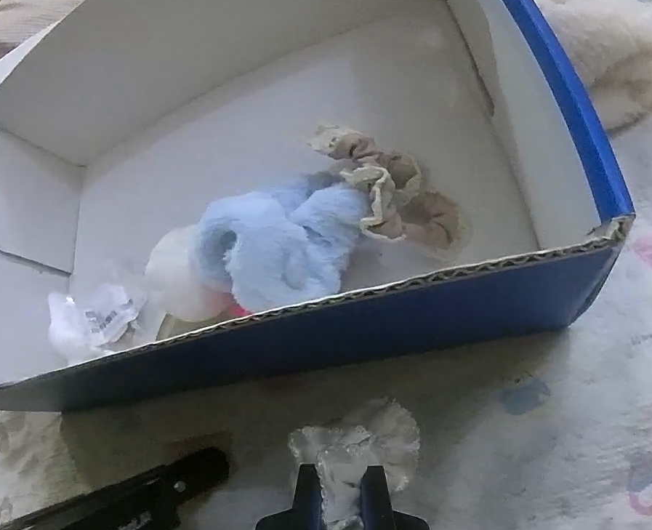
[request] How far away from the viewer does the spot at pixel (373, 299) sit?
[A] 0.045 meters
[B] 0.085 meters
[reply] B
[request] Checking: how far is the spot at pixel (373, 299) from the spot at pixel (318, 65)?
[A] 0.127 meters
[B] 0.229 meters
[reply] B
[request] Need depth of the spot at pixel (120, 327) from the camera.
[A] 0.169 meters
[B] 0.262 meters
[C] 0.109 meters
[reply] B
